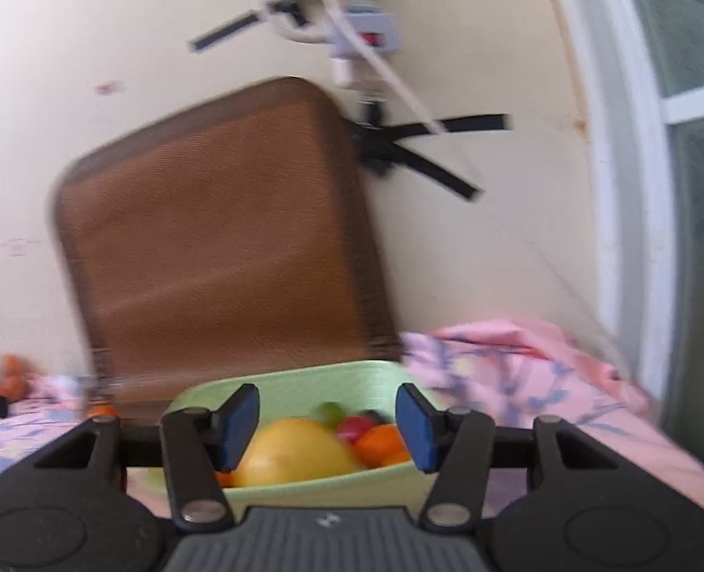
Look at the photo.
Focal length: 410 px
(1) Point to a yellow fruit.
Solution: (x=296, y=452)
